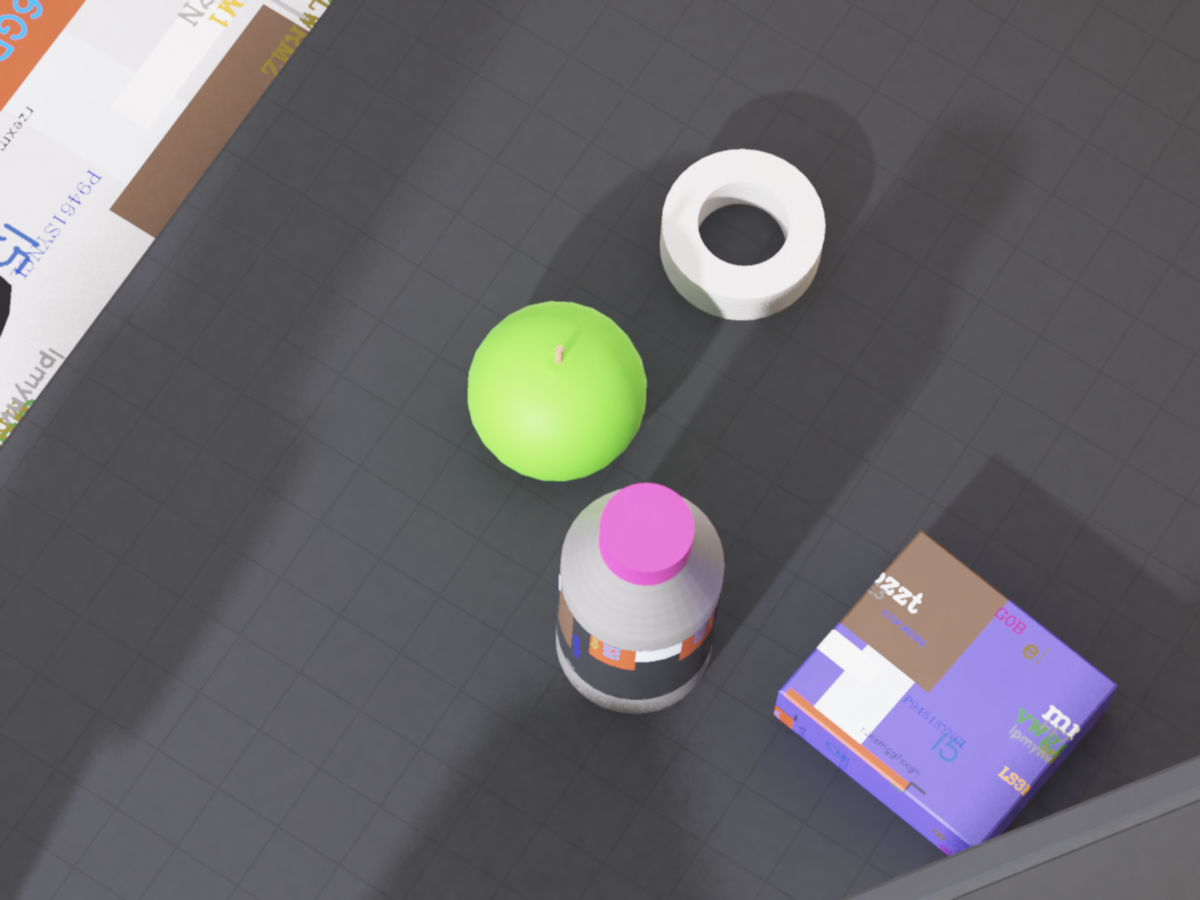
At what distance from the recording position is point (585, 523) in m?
1.54

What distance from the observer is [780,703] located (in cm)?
159.5

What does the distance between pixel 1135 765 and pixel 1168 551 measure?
3.06 inches

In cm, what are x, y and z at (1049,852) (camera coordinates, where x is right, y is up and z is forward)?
(10.5, -9.4, 112.0)

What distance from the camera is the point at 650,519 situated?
1.52 metres

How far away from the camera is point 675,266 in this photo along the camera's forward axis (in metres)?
1.65

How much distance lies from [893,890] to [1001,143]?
2.023 feet

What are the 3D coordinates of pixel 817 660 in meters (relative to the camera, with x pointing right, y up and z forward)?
(0.072, -0.070, 1.589)

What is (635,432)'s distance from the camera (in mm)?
1616

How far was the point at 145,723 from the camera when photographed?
160.2 centimetres

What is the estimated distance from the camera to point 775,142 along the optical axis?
5.531ft

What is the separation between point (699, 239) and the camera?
1.65 m

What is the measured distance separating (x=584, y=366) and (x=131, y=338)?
0.17m

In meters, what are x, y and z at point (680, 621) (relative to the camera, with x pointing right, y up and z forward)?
(0.026, -0.055, 1.536)

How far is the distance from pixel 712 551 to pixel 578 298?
0.15 m

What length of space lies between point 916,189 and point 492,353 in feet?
0.58

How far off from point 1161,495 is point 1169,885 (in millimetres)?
448

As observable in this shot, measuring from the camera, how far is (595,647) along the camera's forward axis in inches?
61.32
